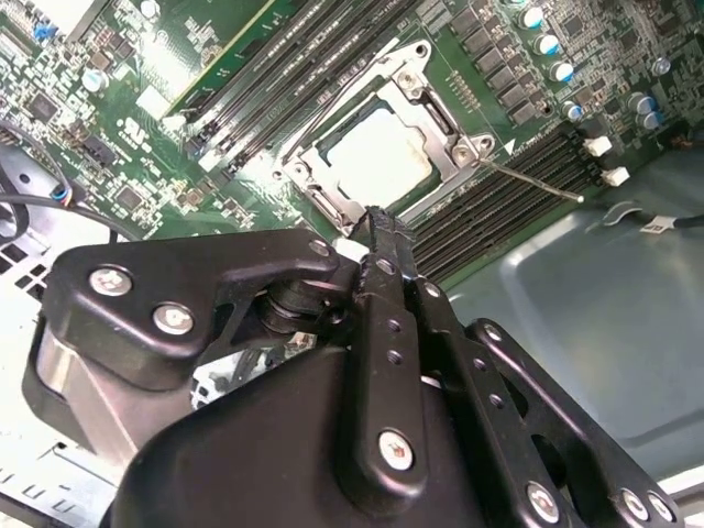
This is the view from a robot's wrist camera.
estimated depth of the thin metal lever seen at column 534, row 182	0.229 metres
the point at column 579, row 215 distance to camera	0.237 metres
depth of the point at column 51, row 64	0.208 metres
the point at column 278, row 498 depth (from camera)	0.055 metres
